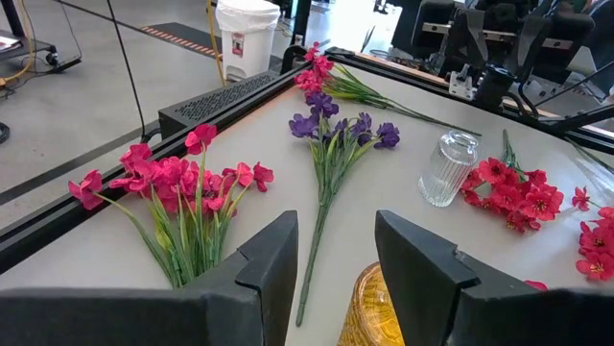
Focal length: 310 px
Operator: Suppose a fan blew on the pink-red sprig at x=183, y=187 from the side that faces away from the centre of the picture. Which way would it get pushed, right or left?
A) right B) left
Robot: A
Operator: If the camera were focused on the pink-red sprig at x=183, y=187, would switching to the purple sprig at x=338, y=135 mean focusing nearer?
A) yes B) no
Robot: B
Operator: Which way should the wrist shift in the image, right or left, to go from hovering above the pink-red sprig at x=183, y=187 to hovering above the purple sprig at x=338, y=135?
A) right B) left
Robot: A
